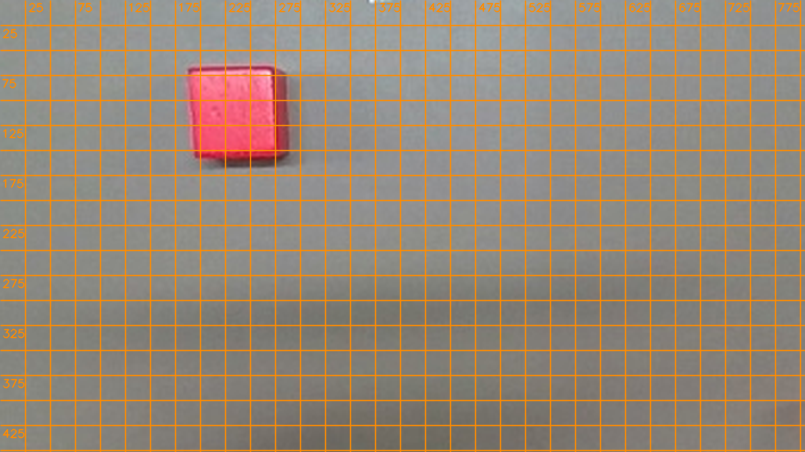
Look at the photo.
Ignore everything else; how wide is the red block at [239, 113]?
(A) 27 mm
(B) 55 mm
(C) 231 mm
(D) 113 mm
B
